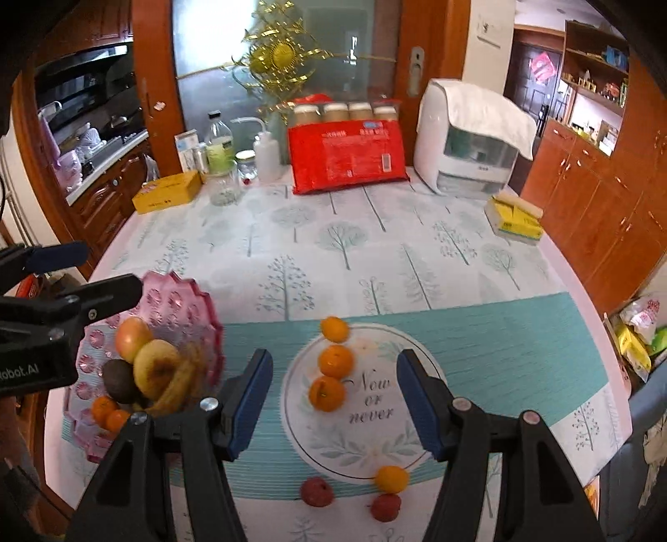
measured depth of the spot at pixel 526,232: 0.460 m.
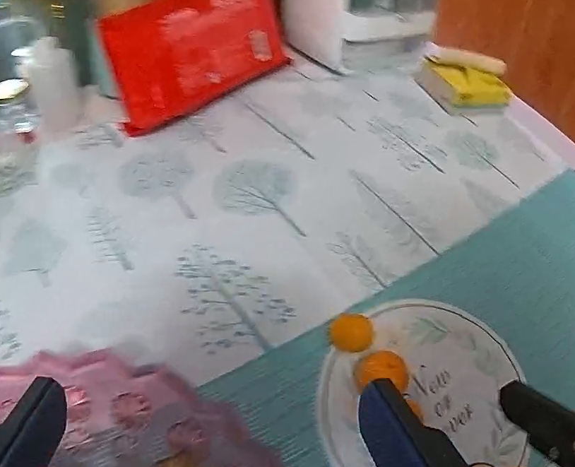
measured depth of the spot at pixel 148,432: 0.249 m.
